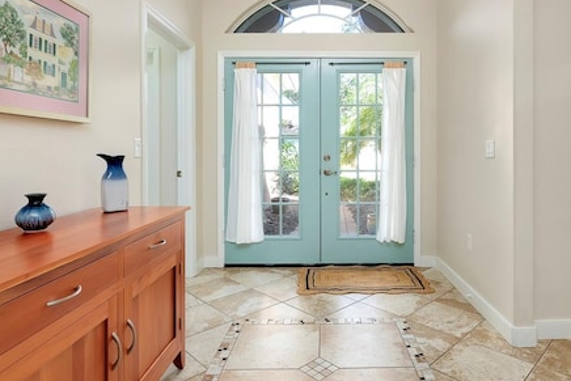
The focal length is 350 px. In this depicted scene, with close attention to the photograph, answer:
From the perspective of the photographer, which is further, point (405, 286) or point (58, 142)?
point (405, 286)

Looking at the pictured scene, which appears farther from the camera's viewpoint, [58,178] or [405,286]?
[405,286]

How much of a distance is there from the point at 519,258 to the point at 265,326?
1.63 m

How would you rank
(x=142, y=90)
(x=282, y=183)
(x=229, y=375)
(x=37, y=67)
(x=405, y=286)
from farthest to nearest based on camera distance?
(x=282, y=183) > (x=405, y=286) > (x=142, y=90) > (x=229, y=375) > (x=37, y=67)

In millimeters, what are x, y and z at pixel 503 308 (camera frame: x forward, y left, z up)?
(2072, -1359, -729)

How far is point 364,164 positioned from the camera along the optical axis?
3.51 m

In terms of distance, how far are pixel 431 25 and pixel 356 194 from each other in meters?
1.84

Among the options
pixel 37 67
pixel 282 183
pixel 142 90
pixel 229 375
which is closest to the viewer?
pixel 37 67

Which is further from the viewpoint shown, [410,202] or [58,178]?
[410,202]

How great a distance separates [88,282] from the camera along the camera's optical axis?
47.2 inches

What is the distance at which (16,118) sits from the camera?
1509 millimetres

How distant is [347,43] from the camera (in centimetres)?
335

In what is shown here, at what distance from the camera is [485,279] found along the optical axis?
2.33m

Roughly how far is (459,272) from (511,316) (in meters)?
0.87

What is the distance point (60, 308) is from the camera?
3.60ft

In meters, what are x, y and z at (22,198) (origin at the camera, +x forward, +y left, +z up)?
(1.55, 1.01, -0.02)

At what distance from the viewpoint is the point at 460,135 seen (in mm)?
2707

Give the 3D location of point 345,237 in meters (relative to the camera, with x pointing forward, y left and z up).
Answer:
(3.57, -0.63, -0.47)

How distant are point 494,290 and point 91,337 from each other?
220 cm

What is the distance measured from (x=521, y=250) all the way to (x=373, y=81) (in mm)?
2135

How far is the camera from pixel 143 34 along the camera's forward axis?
2.38 meters

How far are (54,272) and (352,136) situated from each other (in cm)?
286

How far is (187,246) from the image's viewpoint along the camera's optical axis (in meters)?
3.42
